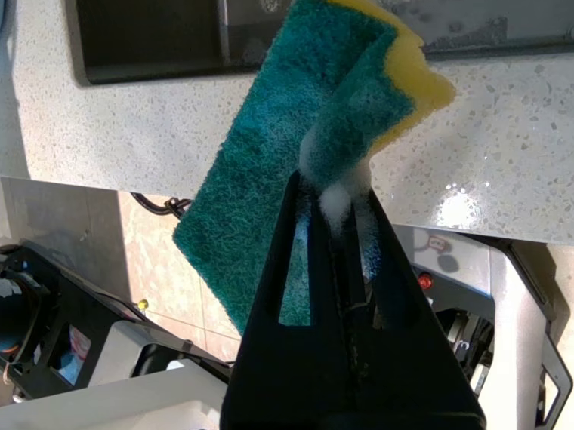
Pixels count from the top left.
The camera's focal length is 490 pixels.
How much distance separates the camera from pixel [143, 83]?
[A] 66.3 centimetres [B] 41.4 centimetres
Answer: B
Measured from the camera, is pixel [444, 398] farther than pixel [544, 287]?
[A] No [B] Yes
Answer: A
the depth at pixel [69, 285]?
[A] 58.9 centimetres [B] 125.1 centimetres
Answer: A
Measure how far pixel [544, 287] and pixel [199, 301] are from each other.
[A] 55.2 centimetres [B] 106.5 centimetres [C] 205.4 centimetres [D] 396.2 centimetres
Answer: B
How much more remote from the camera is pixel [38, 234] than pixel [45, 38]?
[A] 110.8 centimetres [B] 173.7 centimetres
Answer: B
